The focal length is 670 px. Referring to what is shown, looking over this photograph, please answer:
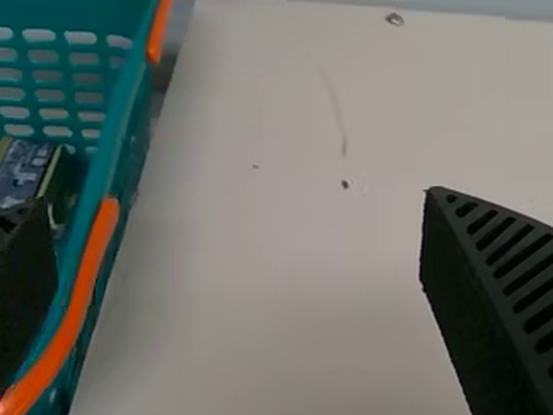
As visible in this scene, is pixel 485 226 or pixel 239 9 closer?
pixel 485 226

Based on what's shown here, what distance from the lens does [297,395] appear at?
1.083ft

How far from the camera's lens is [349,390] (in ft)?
1.096

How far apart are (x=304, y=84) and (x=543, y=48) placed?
0.687 feet

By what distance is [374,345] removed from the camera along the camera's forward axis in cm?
35.2

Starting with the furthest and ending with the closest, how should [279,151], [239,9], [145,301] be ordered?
1. [239,9]
2. [279,151]
3. [145,301]

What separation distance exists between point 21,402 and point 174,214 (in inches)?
6.80

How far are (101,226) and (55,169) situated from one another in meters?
0.247

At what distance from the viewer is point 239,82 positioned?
0.494m

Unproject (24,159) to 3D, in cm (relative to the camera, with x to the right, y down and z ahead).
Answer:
(-20.0, -3.8, 53.1)

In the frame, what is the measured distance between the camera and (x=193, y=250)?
0.388m

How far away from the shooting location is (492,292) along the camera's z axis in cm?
9.9

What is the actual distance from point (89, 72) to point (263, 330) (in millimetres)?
275

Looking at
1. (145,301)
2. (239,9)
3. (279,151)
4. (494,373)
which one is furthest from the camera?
(239,9)

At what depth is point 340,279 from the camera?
38.1 cm

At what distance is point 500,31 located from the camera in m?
0.559

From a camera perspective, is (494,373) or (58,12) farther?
(58,12)

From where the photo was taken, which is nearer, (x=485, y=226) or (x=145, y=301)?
(x=485, y=226)

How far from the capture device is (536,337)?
0.294 feet

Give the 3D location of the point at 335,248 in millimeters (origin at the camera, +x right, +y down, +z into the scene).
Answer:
(35, 24, 395)

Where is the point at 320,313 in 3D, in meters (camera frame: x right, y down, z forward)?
(0.024, 0.058, 0.364)

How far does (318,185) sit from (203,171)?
74 millimetres

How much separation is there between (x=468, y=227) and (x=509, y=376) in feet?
0.101
